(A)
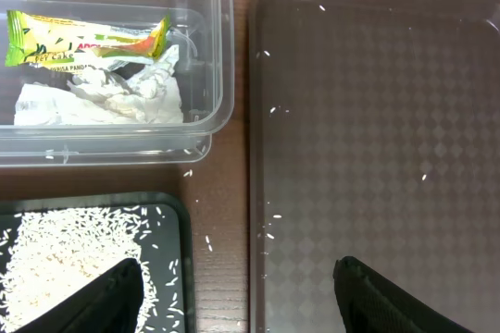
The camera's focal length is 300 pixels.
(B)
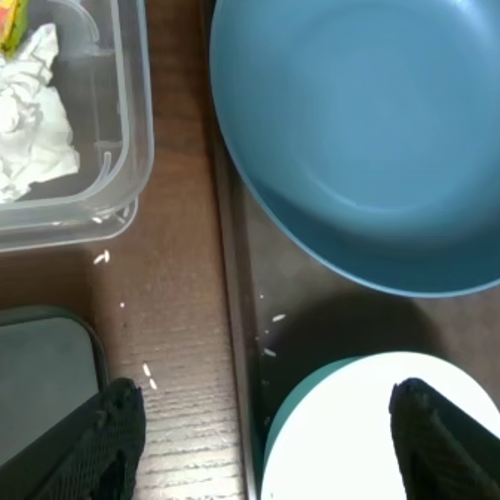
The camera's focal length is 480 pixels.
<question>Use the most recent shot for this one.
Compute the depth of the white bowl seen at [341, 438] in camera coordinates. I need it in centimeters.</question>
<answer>22.7 cm</answer>
